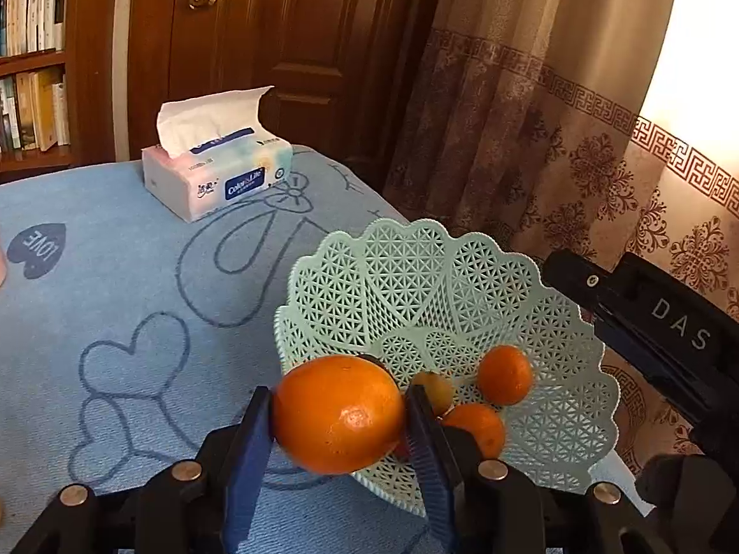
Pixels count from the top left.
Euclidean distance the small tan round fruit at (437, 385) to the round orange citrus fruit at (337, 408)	125 mm.
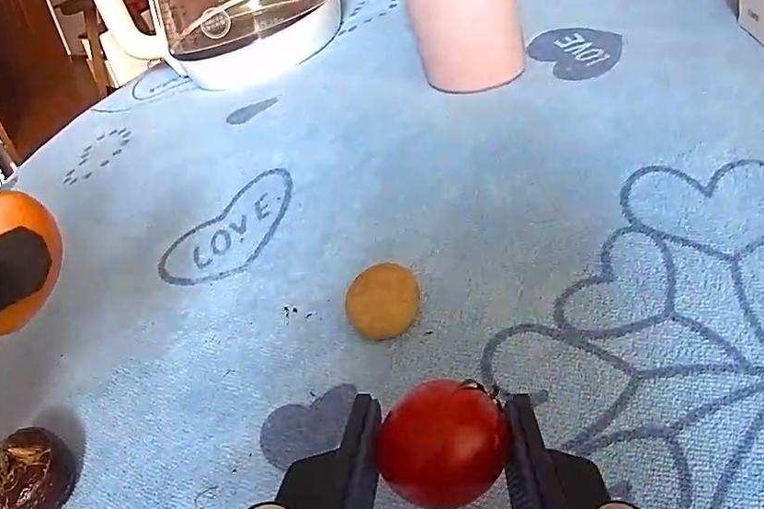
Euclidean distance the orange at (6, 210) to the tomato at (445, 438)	140 mm.
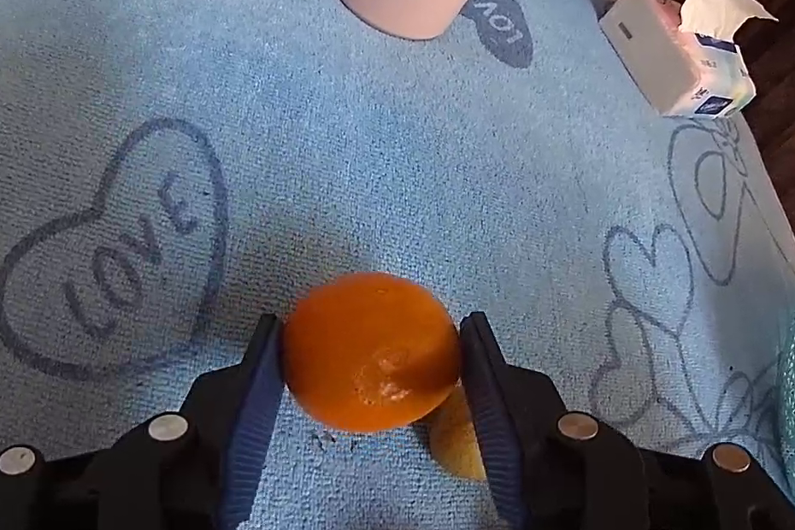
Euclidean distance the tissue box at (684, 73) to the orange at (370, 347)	308 mm.
